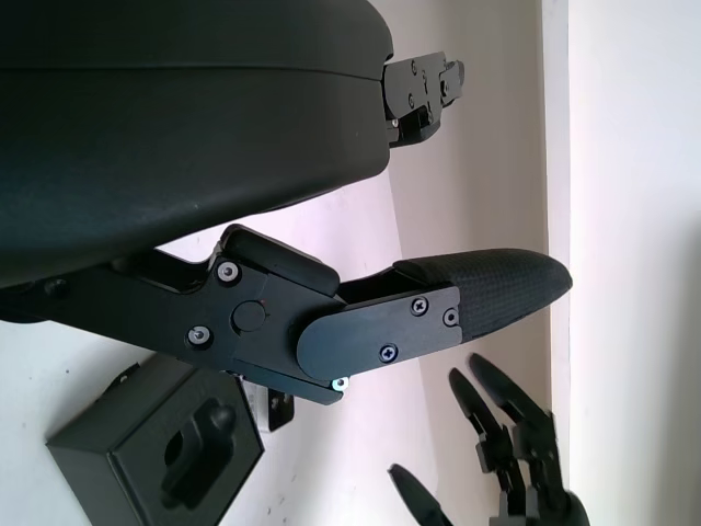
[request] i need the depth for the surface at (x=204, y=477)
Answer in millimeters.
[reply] The camera is 162 millimeters from the surface at (x=204, y=477).
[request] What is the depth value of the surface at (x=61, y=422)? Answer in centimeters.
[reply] Looks like 14.0 centimeters.
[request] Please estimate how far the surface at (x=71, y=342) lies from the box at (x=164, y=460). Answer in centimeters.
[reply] 5.1 centimeters or so.
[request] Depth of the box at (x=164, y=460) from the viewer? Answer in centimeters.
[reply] It's roughly 14.7 centimeters from the lens.
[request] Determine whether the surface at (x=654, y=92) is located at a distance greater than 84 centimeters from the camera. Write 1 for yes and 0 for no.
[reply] 0
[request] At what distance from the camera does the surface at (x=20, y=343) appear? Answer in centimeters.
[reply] 12.9 centimeters.
